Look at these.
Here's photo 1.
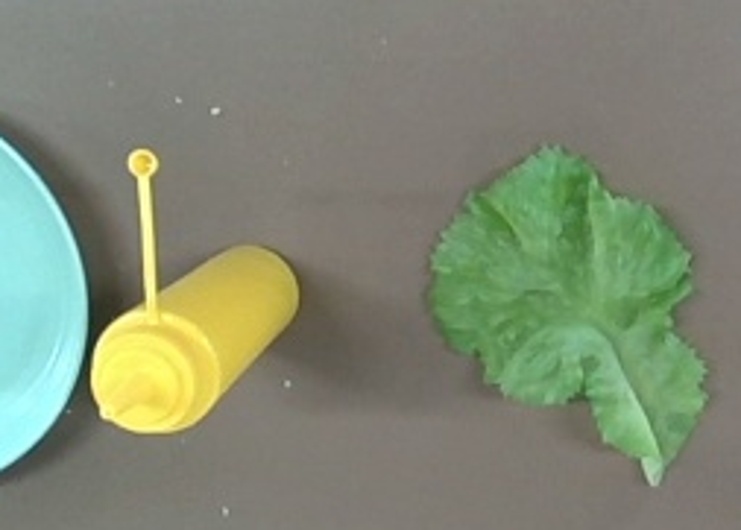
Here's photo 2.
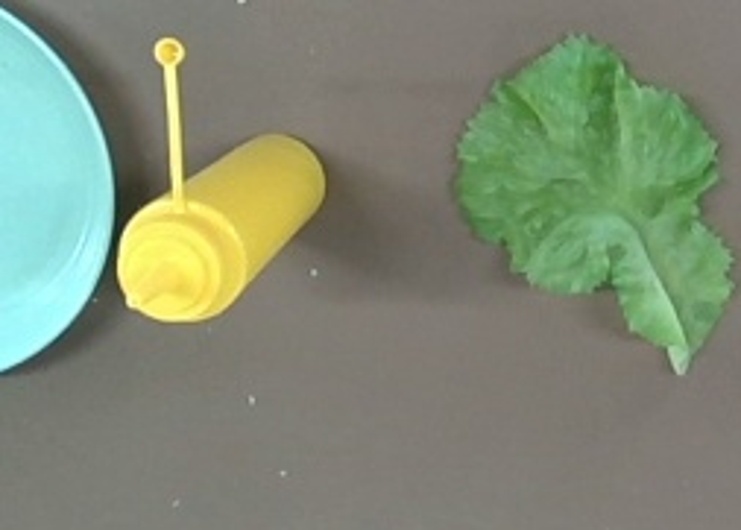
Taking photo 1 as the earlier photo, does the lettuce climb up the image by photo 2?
yes
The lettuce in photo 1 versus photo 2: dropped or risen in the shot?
dropped
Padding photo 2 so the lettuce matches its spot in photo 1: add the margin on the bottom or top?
top
